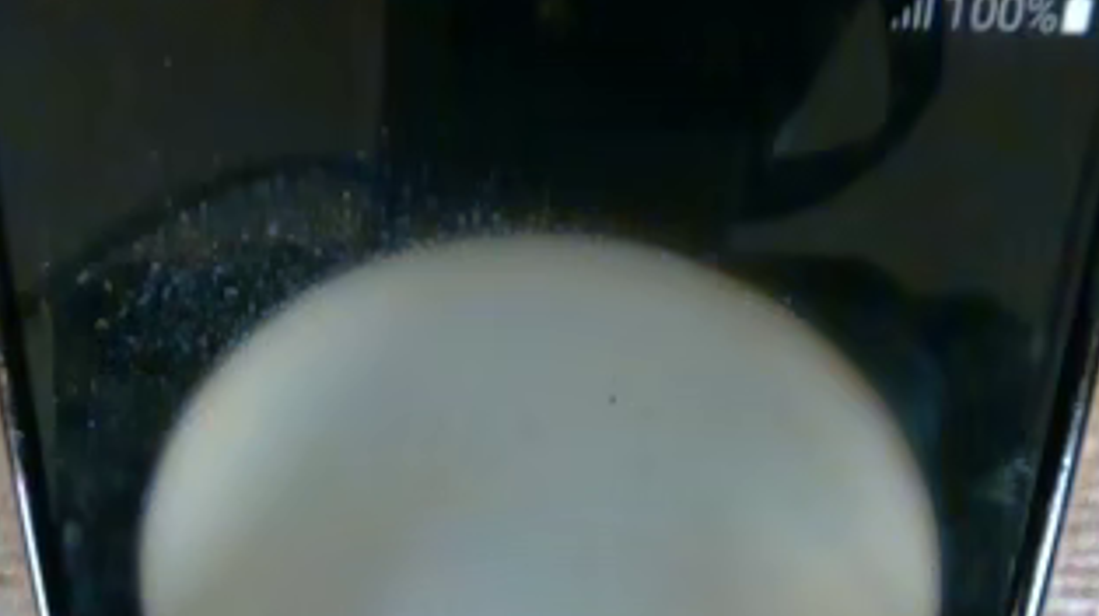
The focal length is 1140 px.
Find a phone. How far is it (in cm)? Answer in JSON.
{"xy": [554, 201], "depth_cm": 6.9}
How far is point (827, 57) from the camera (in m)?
0.065
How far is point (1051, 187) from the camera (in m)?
0.069
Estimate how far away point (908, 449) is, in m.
0.075
